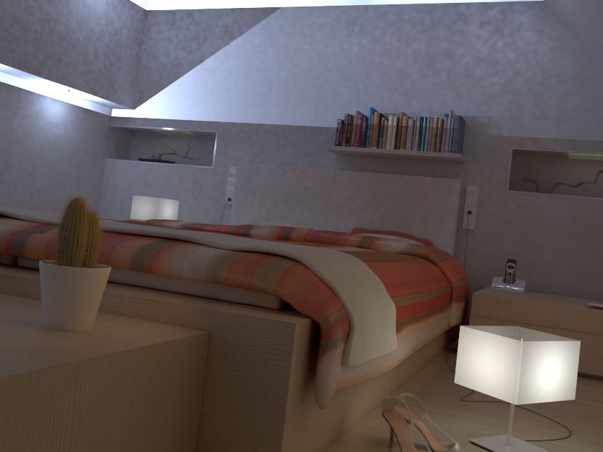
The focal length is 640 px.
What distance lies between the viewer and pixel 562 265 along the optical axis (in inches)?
158

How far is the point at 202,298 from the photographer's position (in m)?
1.65

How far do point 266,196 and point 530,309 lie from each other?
214 centimetres

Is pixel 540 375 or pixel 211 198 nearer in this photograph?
pixel 540 375

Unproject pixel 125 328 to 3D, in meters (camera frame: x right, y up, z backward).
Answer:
(-0.38, -0.22, -1.41)

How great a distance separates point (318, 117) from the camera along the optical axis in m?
4.67

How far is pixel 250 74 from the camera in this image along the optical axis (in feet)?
16.1

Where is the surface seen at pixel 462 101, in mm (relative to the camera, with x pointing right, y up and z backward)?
(1086, 837, -4282)

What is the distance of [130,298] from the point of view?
5.14 feet

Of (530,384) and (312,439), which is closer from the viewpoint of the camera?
(312,439)

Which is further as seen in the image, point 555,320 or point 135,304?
point 555,320

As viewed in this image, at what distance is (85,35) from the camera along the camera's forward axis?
466 cm

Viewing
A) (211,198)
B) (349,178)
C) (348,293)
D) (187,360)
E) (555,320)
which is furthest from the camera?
(211,198)

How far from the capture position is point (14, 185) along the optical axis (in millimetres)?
4503

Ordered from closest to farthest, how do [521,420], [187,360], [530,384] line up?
[187,360] → [530,384] → [521,420]

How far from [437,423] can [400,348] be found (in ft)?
0.84

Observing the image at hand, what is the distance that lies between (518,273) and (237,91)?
8.05 ft

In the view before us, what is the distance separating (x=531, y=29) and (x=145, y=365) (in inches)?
147

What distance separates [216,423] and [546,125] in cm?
333

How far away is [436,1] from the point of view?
172 inches

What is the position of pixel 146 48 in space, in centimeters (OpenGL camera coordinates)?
(-127, 147, -526)

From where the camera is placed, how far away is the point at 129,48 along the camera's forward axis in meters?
5.14

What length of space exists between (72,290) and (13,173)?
357 cm
